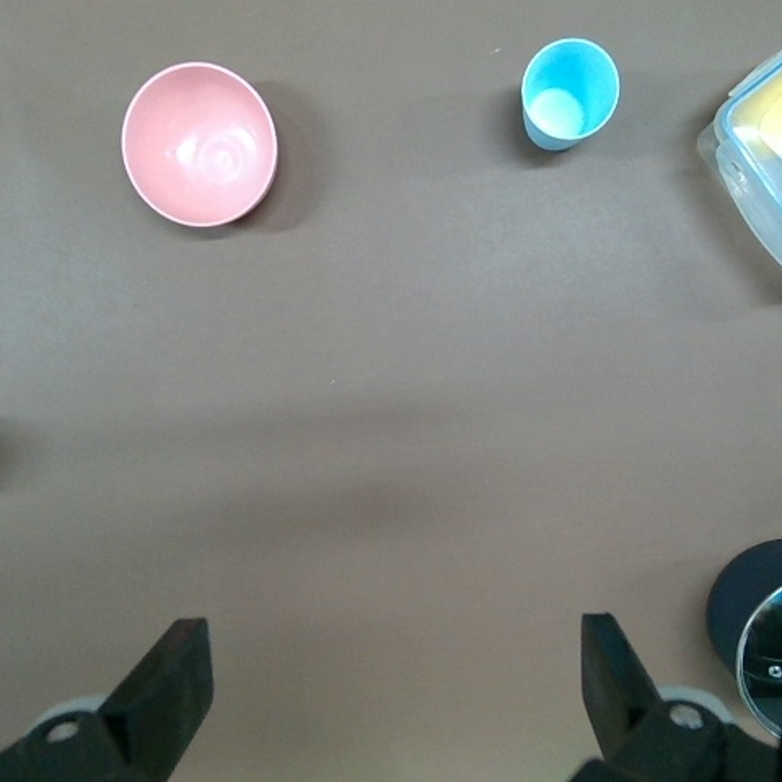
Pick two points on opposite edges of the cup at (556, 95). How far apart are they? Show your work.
Actual span ≈ 8.0 cm
Opposite edges: (522, 95), (618, 95)
Apparent span = 618 - 522 = 96 px
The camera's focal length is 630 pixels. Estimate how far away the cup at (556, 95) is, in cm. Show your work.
Depth = focal length · actual span / apparent span = 630 · 8.0 / 96 = 52.5 cm
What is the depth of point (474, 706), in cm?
65.5
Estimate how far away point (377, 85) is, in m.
0.567
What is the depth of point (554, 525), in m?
0.623
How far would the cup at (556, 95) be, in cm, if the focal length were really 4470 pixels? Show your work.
Depth = focal length · actual span / apparent span = 4470 · 8.0 / 96 = 372.5 cm
